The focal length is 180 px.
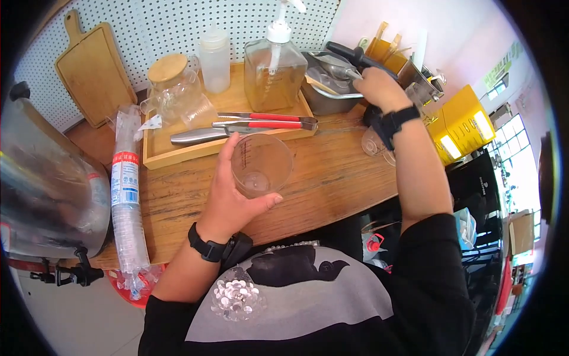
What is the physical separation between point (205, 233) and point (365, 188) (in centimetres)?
36.2

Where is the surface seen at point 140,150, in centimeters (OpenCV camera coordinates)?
(-30.3, -6.2, 32.9)

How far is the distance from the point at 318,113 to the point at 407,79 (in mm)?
402

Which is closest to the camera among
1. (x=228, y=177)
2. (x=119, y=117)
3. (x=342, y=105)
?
(x=228, y=177)

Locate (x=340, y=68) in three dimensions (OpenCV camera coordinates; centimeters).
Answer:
(14.9, -24.4, 33.7)

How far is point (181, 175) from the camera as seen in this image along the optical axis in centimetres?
33.8

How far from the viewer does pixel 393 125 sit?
233mm

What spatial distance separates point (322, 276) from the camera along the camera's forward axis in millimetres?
196

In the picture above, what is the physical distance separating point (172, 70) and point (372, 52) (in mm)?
603

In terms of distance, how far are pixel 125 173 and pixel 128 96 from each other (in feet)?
0.733

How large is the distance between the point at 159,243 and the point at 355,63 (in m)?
0.658

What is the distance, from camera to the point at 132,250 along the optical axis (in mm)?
234

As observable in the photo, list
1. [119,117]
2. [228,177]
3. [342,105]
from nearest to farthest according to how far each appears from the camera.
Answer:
1. [228,177]
2. [119,117]
3. [342,105]

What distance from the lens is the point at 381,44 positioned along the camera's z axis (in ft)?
1.365

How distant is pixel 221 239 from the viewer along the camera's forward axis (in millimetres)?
246

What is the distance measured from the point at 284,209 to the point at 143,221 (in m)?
0.296

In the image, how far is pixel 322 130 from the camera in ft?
1.425

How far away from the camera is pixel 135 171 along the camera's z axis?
284 mm

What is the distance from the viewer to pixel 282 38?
0.244 metres

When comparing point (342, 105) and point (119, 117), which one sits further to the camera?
point (342, 105)

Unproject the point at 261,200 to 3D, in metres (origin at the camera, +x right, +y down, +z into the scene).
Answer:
(-0.017, 0.030, 0.242)

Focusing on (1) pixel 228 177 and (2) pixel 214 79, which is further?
(2) pixel 214 79

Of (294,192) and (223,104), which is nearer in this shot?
(294,192)
